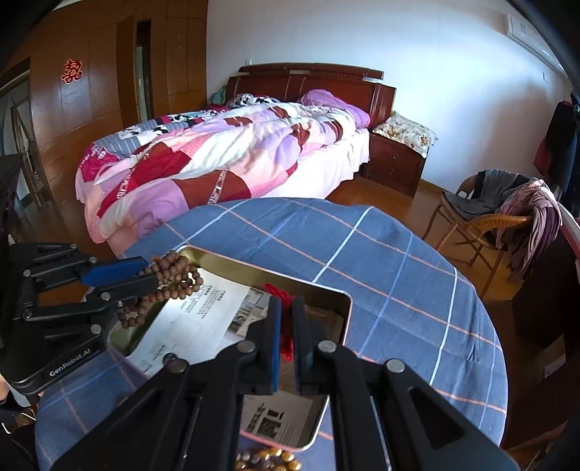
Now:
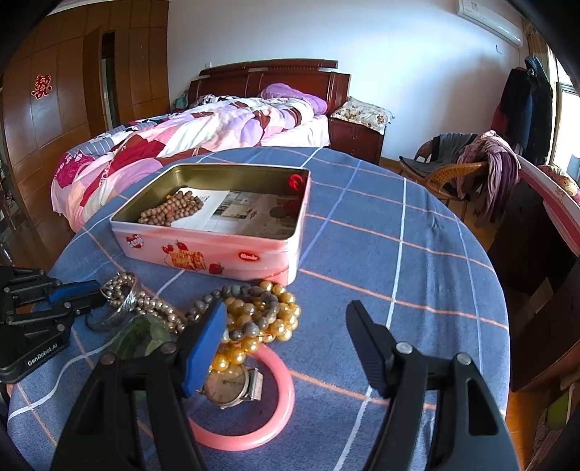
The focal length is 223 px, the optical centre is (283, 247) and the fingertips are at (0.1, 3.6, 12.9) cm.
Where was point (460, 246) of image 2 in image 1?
[486, 386]
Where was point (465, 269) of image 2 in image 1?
[479, 418]
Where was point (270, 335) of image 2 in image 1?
out of view
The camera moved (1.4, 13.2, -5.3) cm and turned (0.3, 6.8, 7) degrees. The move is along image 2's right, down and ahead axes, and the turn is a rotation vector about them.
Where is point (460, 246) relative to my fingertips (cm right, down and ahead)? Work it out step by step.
Same point in image 1: (486, 386)
Lens distortion: too large to triangulate
Depth by eye ≈ 21.2 cm
Right of the camera ≈ 22.1 cm
Down from the camera ≈ -0.1 cm
From the fingertips = (right, down, depth) − fingertips = (22.1, -0.1, 21.2) − (0.1, 3.6, 12.9) = (22.0, -3.7, 8.3) cm
Would closing now pinch that exact spot? no
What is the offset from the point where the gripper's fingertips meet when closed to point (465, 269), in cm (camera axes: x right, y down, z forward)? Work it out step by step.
Same point in image 1: (479, 418)
Lens distortion: too large to triangulate
Depth by eye ≈ 18.3 cm
Right of the camera ≈ 20.2 cm
Down from the camera ≈ 2.5 cm
From the fingertips = (right, down, depth) − fingertips = (20.2, 2.5, 18.3) − (0.1, 3.6, 12.9) = (20.1, -1.1, 5.4) cm
Would closing now pinch that exact spot? no
